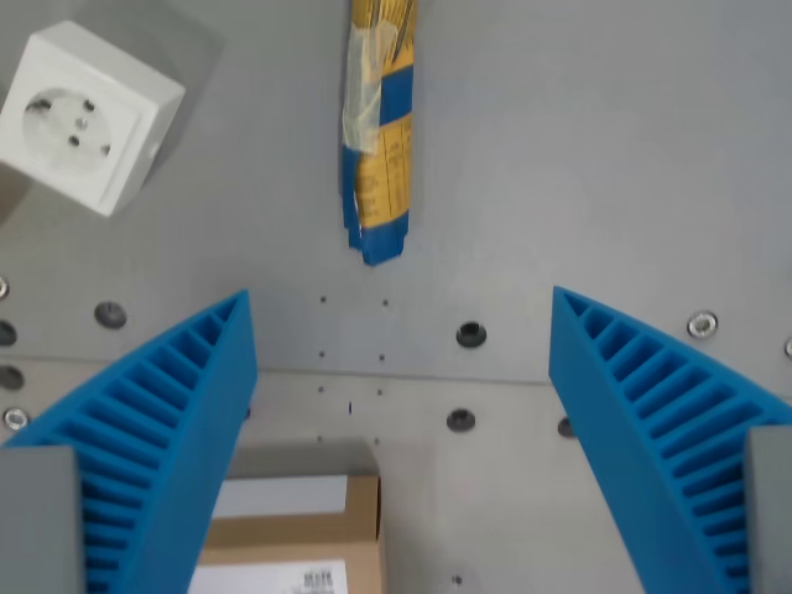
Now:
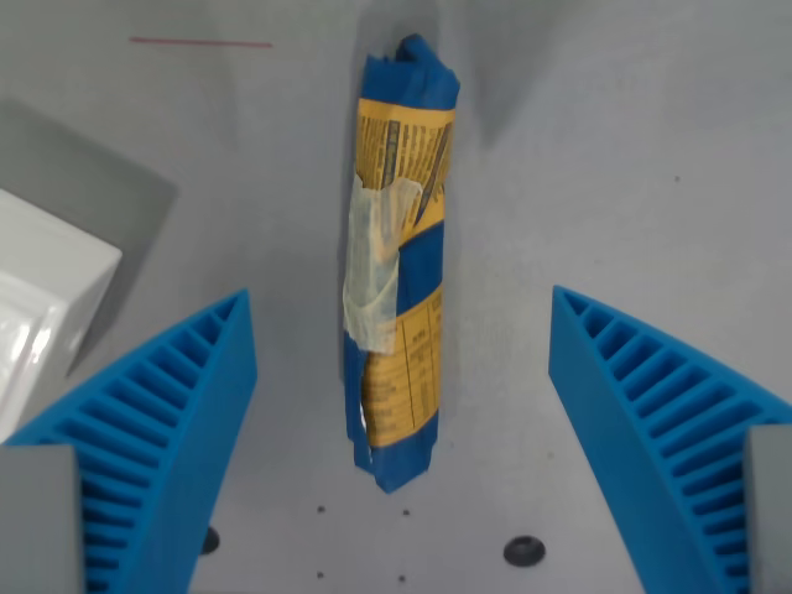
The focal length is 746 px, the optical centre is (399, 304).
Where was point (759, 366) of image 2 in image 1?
[637, 186]
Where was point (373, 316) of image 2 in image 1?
[363, 123]
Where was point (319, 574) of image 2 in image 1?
[321, 354]
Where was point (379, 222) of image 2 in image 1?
[368, 53]
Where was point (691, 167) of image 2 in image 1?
[585, 31]
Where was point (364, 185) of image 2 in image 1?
[358, 27]
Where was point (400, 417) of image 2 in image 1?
[381, 206]
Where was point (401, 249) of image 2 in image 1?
[383, 78]
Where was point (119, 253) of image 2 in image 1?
[184, 89]
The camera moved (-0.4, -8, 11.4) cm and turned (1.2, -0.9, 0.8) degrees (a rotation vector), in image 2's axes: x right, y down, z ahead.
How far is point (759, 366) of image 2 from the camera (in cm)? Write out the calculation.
Same point in image 1: (637, 186)
Lens distortion: small
Without the rotation = (637, 186) rotated by (-1.2, 0.9, -0.8) degrees = (648, 198)
Disparity in y = 198 - 366 = -168 px
Pixels from centre = 198 - 304 = -106 px
Depth = (focal length * move down - pixels from centre * move ahead) / disparity = (746 * (-8) - (-106) * 11.4) / (-168) = (-5968 - (-1208.4)) / (-168) = -4759.6 / (-168) = 28.3 cm
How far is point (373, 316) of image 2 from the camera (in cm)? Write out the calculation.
Same point in image 1: (363, 123)
Lens distortion: small
Without the rotation = (363, 123) rotated by (-1.2, 0.9, -0.8) degrees = (372, 140)
Disparity in y = 140 - 316 = -176 px
Pixels from centre = 140 - 304 = -164 px
Depth = (focal length * move down - pixels from centre * move ahead) / disparity = (746 * (-8) - (-164) * 11.4) / (-176) = (-5968 - (-1869.6)) / (-176) = -4098.4 / (-176) = 23.3 cm
